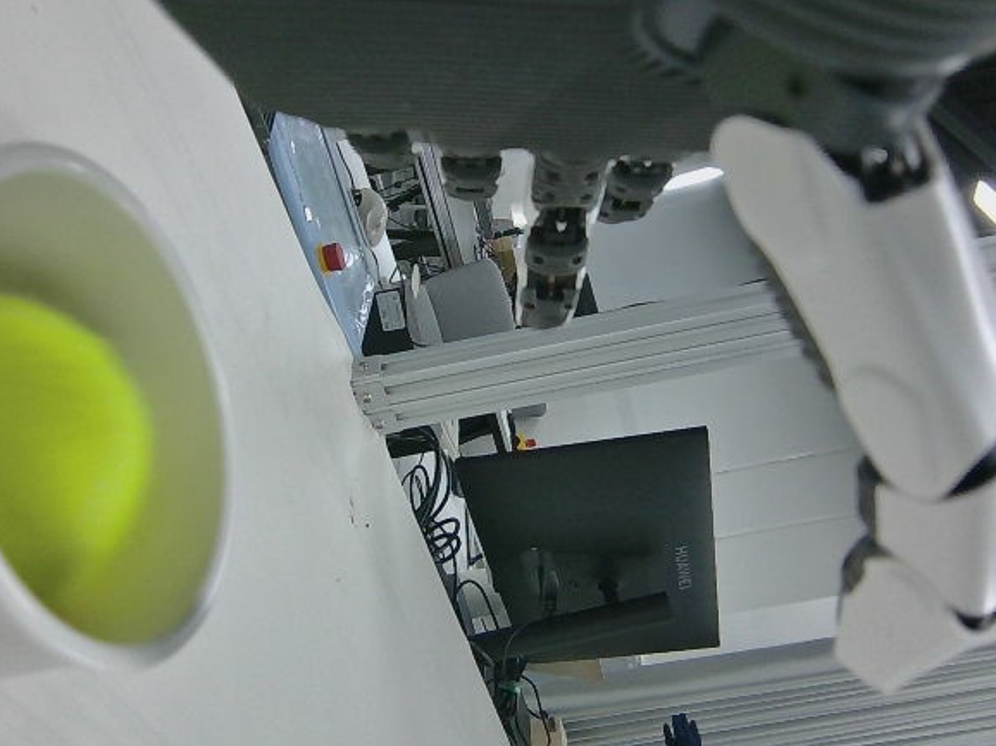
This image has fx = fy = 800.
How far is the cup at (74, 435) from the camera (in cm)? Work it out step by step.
True span ≈ 9.7 cm
Edge pixels: (74, 154), (74, 662)
Apparent span = 662 - 154 = 508 px
Distance from the camera = focal length · true span / apparent span = 800 · 9.7 / 508 = 15.3 cm
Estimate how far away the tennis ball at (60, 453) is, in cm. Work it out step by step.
True span ≈ 6.3 cm
Edge pixels: (0, 292), (102, 562)
Apparent span = √((102 - 0)² + (562 - 292)²) = 289 px
Distance from the camera = focal length · true span / apparent span = 800 · 6.3 / 289 = 17.4 cm
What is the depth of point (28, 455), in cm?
17.7
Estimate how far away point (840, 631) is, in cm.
14.4
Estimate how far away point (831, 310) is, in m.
0.092
